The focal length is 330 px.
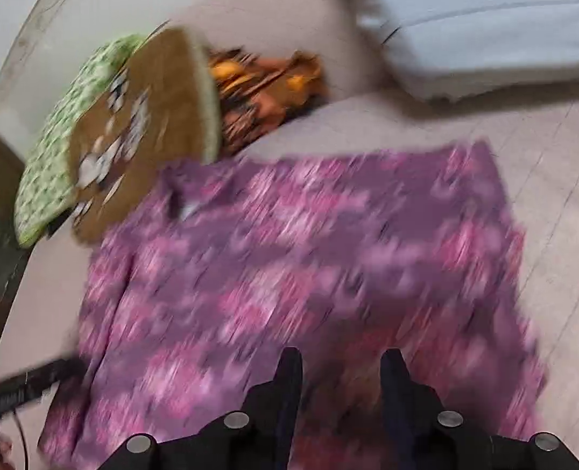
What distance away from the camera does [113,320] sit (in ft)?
0.89

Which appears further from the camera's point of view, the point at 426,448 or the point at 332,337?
the point at 332,337

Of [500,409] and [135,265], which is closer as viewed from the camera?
[500,409]

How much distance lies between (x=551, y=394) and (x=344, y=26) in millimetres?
396

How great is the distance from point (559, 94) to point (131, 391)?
45.0 cm

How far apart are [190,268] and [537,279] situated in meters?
0.26

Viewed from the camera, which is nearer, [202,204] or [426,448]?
[426,448]

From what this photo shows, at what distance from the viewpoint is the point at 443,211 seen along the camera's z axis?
18.2 centimetres

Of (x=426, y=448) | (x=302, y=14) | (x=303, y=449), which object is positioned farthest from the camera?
(x=302, y=14)

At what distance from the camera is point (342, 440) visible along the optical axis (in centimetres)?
13.4

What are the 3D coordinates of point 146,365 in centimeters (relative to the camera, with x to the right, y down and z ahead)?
(-11.5, 9.8, 22.7)

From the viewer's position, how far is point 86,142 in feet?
1.66

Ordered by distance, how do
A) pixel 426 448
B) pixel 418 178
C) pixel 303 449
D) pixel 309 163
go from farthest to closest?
pixel 309 163 → pixel 418 178 → pixel 303 449 → pixel 426 448

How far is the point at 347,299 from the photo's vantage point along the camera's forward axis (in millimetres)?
183

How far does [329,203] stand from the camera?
0.779 ft

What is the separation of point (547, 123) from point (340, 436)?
0.894 feet

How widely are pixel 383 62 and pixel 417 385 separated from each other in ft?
1.19

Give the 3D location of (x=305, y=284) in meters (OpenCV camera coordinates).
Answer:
(0.010, 0.031, 0.208)

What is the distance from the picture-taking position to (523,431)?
94mm

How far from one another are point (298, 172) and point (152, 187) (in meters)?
0.18

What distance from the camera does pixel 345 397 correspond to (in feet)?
0.48

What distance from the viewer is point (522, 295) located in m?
0.14

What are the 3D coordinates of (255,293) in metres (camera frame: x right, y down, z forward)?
(-0.023, 0.040, 0.224)
